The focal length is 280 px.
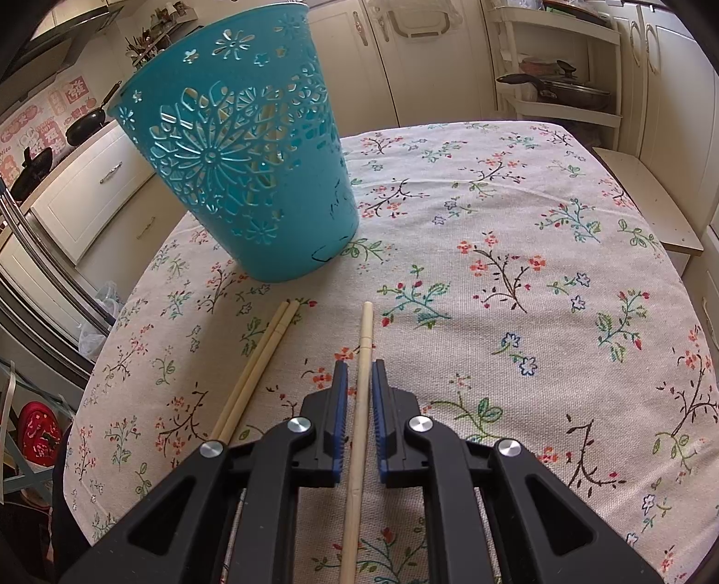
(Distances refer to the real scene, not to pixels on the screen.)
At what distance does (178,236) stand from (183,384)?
0.715 ft

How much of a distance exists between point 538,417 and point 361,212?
0.18 meters

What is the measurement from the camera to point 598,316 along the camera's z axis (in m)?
0.11

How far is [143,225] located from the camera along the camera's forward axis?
1018mm

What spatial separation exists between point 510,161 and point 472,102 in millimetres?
825

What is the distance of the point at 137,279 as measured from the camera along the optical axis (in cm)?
101.2

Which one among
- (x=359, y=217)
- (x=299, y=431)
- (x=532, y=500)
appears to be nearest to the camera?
(x=532, y=500)

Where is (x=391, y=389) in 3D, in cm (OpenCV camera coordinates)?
(1.2, 3.6, 10.1)

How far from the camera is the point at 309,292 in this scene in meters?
0.18

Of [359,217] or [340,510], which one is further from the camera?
[359,217]

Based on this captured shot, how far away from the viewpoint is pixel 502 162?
211 millimetres

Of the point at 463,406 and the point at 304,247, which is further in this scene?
the point at 304,247

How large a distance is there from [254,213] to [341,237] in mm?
63

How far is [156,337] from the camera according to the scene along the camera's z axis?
0.639 feet

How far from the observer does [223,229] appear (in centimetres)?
15.1

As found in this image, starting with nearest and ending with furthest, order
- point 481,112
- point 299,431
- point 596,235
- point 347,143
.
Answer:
point 299,431
point 596,235
point 347,143
point 481,112

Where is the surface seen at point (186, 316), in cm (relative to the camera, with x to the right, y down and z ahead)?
(-14.0, 1.9, 20.0)

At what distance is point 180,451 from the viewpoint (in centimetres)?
12.4

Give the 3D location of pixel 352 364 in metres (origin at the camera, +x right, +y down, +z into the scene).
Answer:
(-0.004, 0.036, 0.137)

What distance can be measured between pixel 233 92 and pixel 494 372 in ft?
0.55

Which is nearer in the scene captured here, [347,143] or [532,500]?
[532,500]

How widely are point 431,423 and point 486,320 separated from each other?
0.226 ft

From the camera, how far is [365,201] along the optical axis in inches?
8.77
